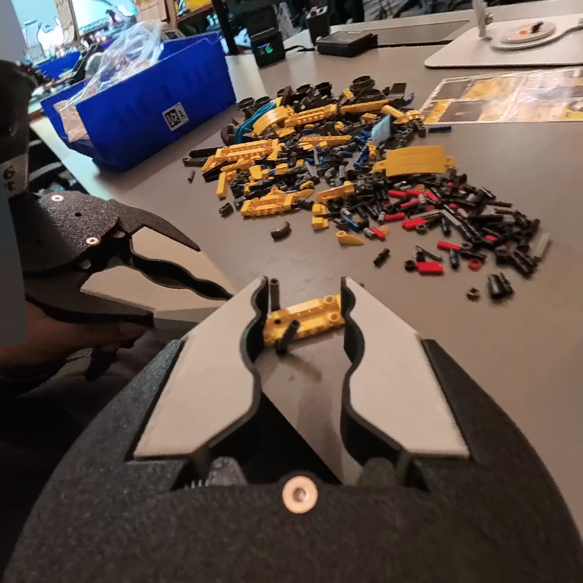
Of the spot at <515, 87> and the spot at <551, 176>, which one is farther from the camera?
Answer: The spot at <515, 87>.
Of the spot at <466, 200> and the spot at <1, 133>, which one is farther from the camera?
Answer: The spot at <466, 200>.
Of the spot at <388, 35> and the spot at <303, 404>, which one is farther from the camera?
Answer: The spot at <388, 35>.
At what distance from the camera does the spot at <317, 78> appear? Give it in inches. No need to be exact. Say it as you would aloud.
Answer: Twenty-two inches.
